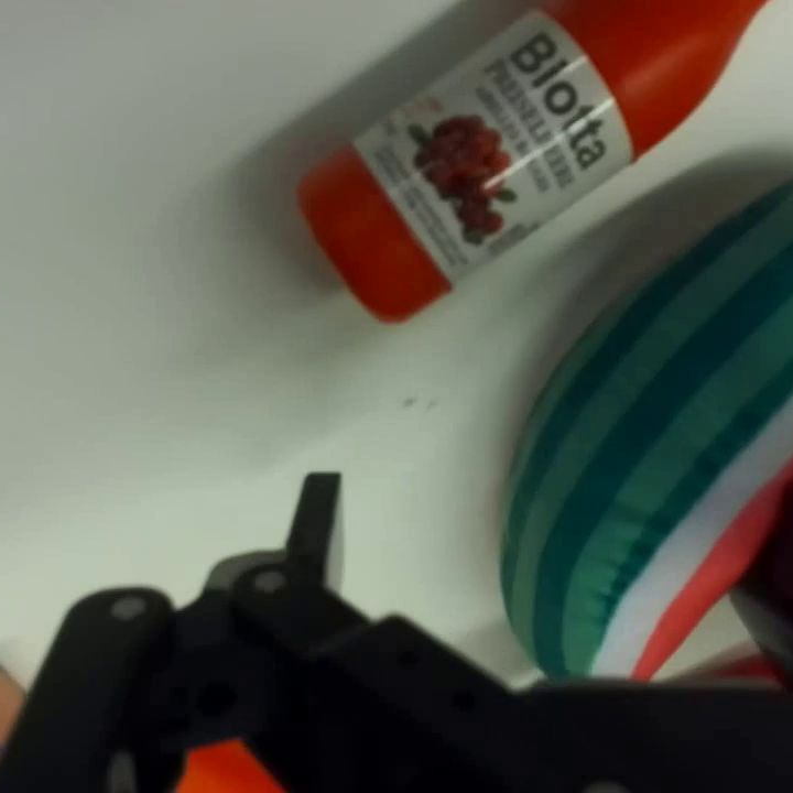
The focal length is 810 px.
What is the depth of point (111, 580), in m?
0.194
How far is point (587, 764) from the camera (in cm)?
7.4
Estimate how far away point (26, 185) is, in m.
0.150
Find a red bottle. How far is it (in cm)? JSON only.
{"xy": [595, 75], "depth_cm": 12.7}
